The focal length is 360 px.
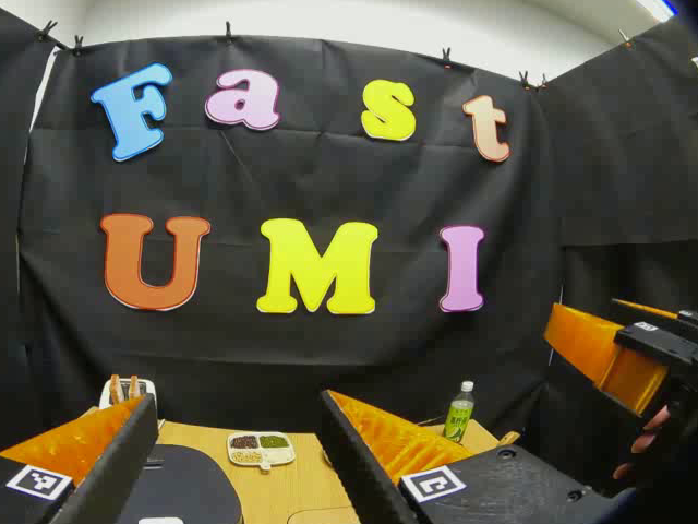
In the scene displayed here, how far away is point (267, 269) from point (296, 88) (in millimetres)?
620

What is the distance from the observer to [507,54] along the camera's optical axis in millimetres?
1225

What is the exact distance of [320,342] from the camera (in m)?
0.942

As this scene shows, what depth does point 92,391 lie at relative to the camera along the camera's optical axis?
0.759m

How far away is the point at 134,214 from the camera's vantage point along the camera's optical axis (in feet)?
2.620

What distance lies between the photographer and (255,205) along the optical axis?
2.941 feet

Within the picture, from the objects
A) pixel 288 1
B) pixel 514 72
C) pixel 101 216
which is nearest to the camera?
pixel 101 216

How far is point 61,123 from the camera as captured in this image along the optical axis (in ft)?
2.320

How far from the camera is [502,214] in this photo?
38.64 inches

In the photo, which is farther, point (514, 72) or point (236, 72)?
point (514, 72)

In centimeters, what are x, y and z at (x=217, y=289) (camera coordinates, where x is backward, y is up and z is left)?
(-86.8, -8.6, 34.3)

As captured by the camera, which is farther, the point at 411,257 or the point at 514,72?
the point at 514,72

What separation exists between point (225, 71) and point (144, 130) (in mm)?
328

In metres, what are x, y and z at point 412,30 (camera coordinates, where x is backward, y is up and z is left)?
(-1.116, 1.037, -0.344)

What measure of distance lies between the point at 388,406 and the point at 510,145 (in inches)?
38.38

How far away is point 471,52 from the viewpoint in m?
1.168

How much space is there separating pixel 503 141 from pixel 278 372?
1.049m
